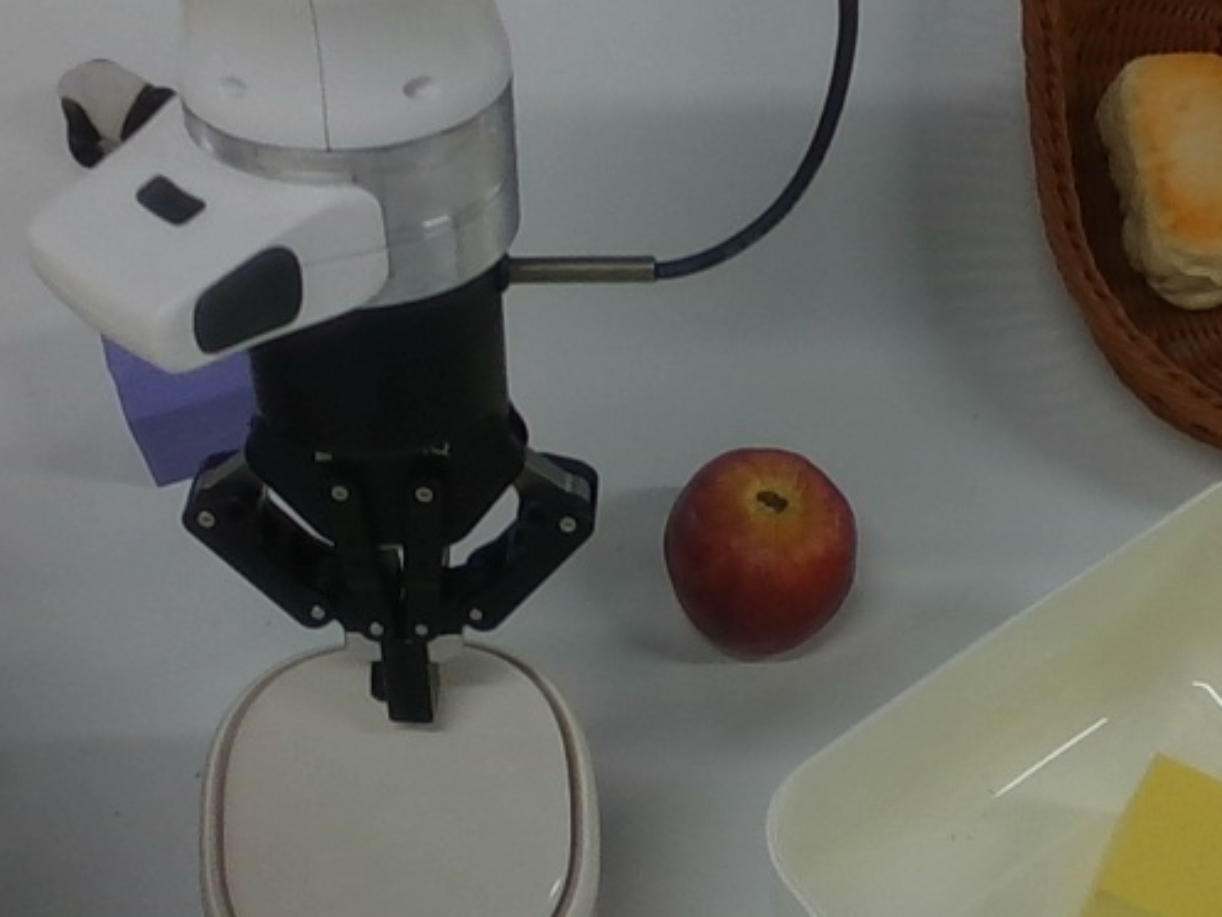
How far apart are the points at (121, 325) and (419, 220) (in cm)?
8.0
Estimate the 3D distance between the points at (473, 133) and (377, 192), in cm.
2.9
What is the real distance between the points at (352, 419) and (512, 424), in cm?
6.6
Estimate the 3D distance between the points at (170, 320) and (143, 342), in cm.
1.1
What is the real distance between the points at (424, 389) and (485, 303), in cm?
3.0
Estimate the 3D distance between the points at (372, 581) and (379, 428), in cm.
7.6
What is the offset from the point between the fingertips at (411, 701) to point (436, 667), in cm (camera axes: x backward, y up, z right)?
2.0, 1.2, 1.0
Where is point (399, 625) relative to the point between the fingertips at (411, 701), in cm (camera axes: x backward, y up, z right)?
2.6, 2.6, -0.1
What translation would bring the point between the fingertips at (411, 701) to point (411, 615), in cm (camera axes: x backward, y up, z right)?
4.1, 2.9, 0.5
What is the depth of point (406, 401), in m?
0.61
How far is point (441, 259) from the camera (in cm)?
57.9
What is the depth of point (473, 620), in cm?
68.8
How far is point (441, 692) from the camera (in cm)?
71.8
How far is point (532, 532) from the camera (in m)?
0.67
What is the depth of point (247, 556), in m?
0.68
